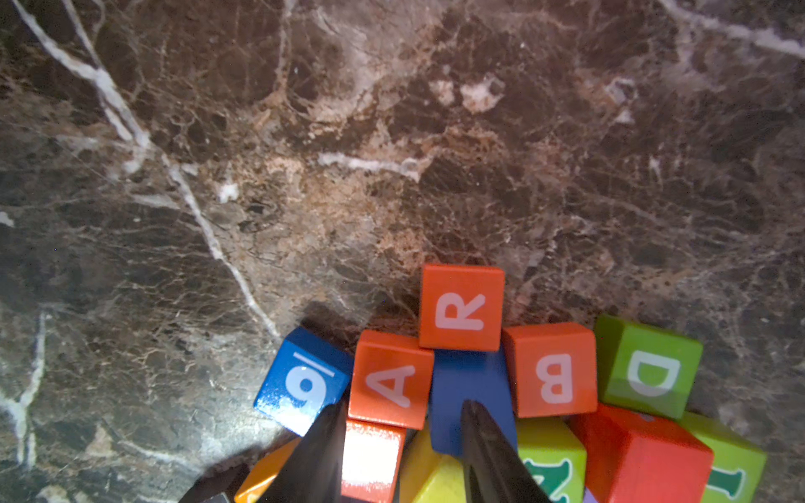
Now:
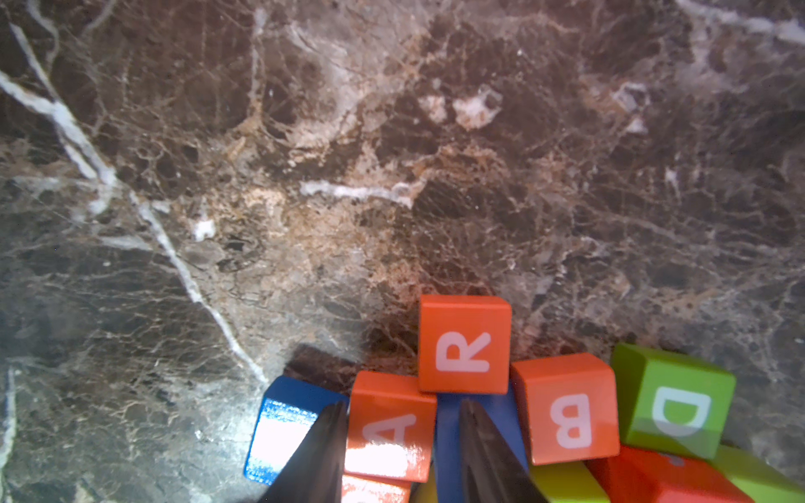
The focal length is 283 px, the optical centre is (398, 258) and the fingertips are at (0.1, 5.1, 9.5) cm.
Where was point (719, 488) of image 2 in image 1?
[683, 439]
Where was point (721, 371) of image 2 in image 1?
[691, 339]
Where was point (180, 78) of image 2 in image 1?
[214, 53]
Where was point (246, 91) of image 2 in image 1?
[273, 68]
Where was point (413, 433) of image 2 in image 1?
[412, 383]
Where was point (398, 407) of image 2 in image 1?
[399, 359]
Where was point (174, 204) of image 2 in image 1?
[202, 167]
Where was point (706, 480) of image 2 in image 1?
[672, 433]
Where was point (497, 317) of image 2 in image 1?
[491, 281]
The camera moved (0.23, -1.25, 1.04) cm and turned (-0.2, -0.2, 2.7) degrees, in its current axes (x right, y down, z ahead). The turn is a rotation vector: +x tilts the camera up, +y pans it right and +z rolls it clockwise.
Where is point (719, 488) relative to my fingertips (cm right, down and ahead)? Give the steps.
Match in image 1: (683, 439)
Lens distortion: small
Without the rotation = (683, 439) rotated by (0.2, 0.2, -2.7) degrees = (693, 425)
Parallax in y = 425 - 488 = -63 px
Pixels from centre = 425 - 258 = 167 px
Depth = (focal length * move down - pixels from centre * move ahead) / parallax = (283 * (-1.25) - 167 * 1.04) / (-63) = (-353.75 - 173.68) / (-63) = -527.43 / (-63) = 8.4 cm
Right of the camera ~ 9.6 cm
Down from the camera ~ 6.4 cm
Offset = (right, down, depth) - fingertips = (9.6, 6.4, 8.4) - (0.1, 5.1, 9.5) = (9.5, 1.3, -1.1) cm
Between the fingers? no
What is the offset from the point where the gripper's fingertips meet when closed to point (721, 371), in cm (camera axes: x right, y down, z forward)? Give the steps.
Match in image 1: (691, 339)
Lens distortion: small
Without the rotation = (691, 339) rotated by (0.2, 0.2, -2.7) degrees = (696, 324)
Parallax in y = 324 - 371 = -47 px
Pixels from centre = 324 - 258 = 66 px
Depth = (focal length * move down - pixels from centre * move ahead) / parallax = (283 * (-1.25) - 66 * 1.04) / (-47) = (-353.75 - 68.64) / (-47) = -422.39 / (-47) = 9.0 cm
Right of the camera ~ 10.4 cm
Down from the camera ~ 3.4 cm
Offset = (right, down, depth) - fingertips = (10.4, 3.4, 9.0) - (0.1, 5.1, 9.5) = (10.3, -1.7, -0.5) cm
Between the fingers? no
